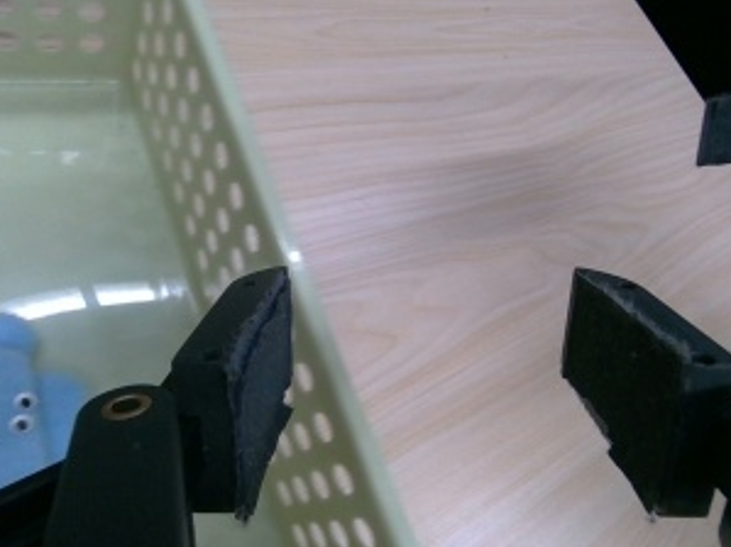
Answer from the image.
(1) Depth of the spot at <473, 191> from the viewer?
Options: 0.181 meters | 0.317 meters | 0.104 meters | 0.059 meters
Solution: 0.317 meters
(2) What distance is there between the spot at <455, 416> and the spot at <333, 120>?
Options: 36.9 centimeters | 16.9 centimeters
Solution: 16.9 centimeters
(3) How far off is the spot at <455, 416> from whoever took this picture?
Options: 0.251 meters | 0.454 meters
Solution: 0.251 meters
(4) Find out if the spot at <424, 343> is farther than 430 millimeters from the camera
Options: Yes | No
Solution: No
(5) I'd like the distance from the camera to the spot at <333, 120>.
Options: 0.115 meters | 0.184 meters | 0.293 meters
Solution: 0.293 meters
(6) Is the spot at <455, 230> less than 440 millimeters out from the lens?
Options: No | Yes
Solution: Yes
